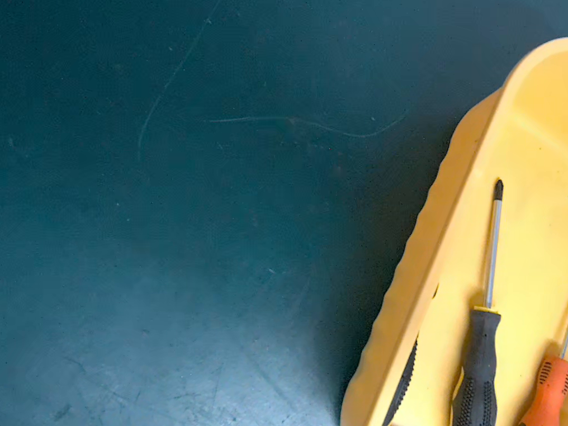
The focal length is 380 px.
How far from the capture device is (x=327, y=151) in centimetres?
20.3

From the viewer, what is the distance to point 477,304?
20.3 cm

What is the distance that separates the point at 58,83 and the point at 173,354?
0.399 ft

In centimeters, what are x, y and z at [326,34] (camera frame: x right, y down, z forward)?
(2.4, -8.7, 20.6)

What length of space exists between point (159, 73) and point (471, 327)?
203 millimetres

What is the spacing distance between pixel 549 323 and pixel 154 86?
25.7 centimetres

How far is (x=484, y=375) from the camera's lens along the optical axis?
184 millimetres

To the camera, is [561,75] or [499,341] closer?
[561,75]

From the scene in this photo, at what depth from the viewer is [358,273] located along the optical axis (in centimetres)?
20.1

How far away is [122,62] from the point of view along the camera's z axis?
19.7 cm

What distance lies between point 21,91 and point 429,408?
242 mm

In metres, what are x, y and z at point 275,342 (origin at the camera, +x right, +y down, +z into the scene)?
(-0.003, 0.063, 0.196)

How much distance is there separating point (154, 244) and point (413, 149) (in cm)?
14.1

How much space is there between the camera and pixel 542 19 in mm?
219

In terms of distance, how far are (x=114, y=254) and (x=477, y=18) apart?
230mm

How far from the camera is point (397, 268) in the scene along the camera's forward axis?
193mm

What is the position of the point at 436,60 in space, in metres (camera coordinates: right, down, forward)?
(0.089, -0.083, 0.211)

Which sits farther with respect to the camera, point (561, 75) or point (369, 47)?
point (369, 47)

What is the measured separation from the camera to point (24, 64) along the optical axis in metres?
0.194

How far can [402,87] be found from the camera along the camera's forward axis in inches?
8.19
